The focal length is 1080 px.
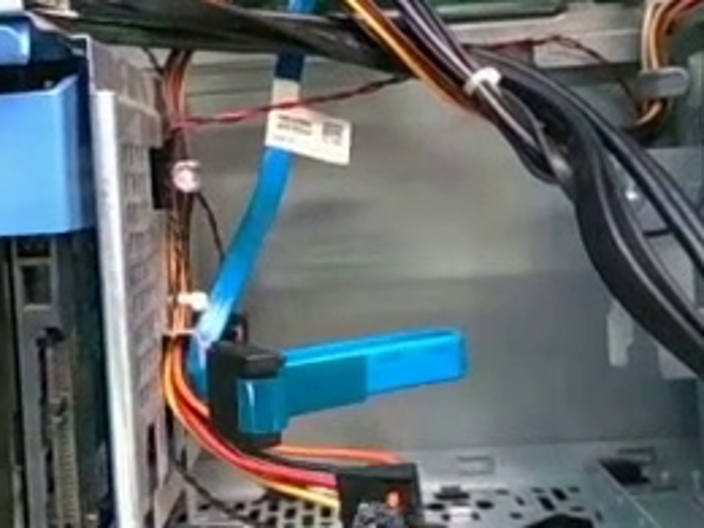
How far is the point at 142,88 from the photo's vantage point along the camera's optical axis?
0.26 m

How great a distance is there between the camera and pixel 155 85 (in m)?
0.27

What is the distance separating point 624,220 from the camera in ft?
0.79

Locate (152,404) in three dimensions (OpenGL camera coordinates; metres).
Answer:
(-0.045, -0.032, -0.244)

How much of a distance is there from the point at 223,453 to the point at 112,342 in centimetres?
5.3

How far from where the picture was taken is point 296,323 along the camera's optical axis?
353 mm

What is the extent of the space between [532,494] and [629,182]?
11.7 cm

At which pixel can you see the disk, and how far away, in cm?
(36,388), 19.9 cm

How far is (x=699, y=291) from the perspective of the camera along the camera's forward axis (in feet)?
0.81

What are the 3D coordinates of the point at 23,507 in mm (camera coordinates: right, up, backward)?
(-62, -46, -200)

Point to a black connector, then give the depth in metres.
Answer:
(399, 488), 0.208 metres

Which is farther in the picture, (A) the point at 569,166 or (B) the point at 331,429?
(B) the point at 331,429

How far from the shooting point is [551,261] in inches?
13.96

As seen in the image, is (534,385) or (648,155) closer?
(648,155)

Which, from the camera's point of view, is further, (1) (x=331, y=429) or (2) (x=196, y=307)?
(1) (x=331, y=429)

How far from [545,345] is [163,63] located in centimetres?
15.3

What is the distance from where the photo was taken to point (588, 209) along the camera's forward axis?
0.805ft

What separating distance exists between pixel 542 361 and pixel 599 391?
0.02m

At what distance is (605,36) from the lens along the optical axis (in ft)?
1.10
